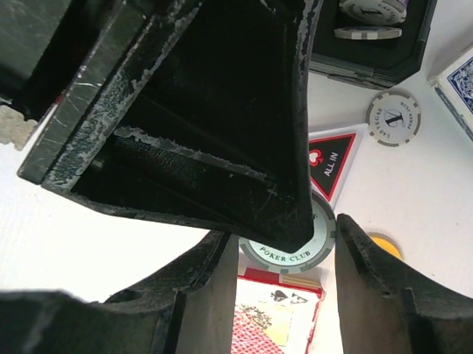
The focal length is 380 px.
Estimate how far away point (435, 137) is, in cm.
27.9
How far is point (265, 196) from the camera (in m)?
0.113
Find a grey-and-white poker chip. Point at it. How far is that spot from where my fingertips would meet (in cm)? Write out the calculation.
Where the fingertips would meet: pixel (288, 220), depth ≈ 14.9 cm
Grey-and-white poker chip: pixel (394, 112), depth ≈ 27.5 cm
Ahead = object depth − fingertip depth = 27.5 − 14.9 = 12.6 cm
Right of the fingertips ≈ 7.5 cm
Down from the fingertips ≈ -6.4 cm
Total distance = √(ahead² + right² + down²) = √(12.6² + 7.5² + (-6.4)²) = 16.0 cm
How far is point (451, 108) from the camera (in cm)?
26.7
